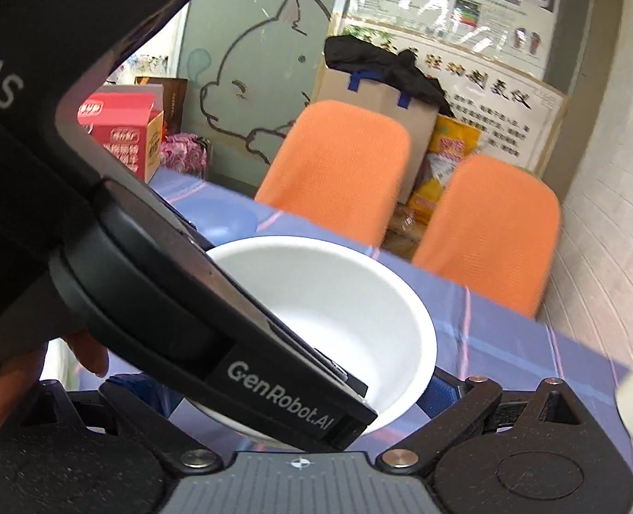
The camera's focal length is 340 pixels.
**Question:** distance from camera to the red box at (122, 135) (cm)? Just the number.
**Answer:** 43.8

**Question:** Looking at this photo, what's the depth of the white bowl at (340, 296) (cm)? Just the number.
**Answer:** 16.2

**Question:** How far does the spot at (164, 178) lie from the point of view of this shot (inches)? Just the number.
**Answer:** 21.5

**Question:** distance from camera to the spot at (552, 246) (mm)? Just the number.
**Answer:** 767

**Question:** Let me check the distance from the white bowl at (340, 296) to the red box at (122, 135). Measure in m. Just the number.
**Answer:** 0.457

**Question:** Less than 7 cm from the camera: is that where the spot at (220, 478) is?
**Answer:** yes

